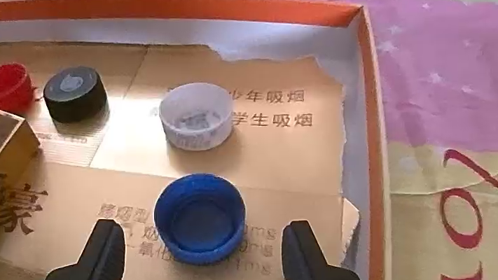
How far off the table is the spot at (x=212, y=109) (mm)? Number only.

16

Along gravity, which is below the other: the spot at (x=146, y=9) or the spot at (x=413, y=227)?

spot at (x=413, y=227)

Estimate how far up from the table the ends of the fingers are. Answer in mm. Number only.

25

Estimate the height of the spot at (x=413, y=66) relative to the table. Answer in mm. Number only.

0

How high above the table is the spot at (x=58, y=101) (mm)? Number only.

16

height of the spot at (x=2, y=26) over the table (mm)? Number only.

16

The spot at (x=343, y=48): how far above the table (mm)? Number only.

17

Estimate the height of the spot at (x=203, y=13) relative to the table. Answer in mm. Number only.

25

